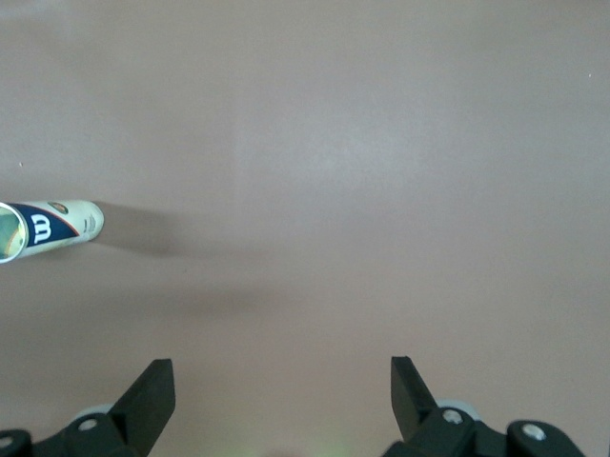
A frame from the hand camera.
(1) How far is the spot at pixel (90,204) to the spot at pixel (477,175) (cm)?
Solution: approximately 69.1 cm
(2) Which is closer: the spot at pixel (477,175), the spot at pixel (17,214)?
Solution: the spot at pixel (17,214)
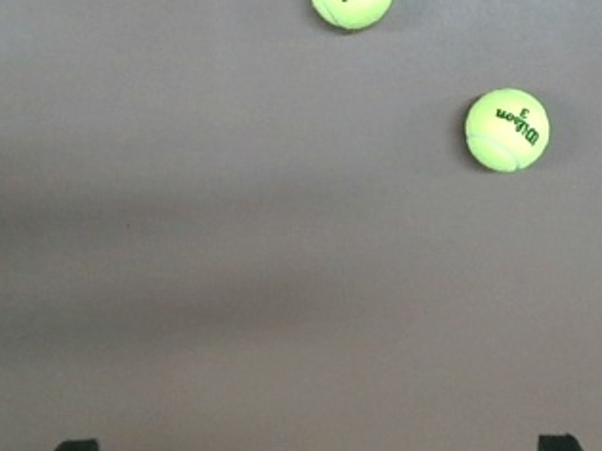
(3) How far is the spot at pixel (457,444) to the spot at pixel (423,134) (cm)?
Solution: approximately 29.2 cm
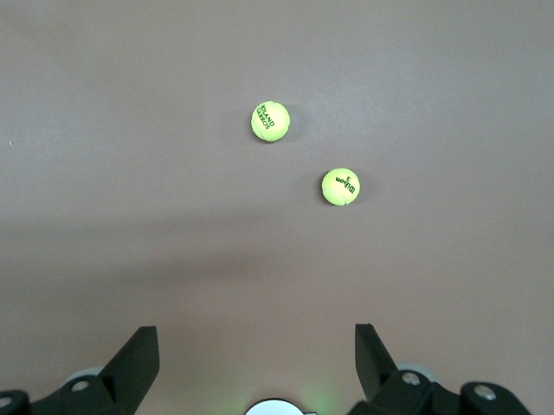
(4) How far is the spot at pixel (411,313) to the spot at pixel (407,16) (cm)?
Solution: approximately 56.9 cm
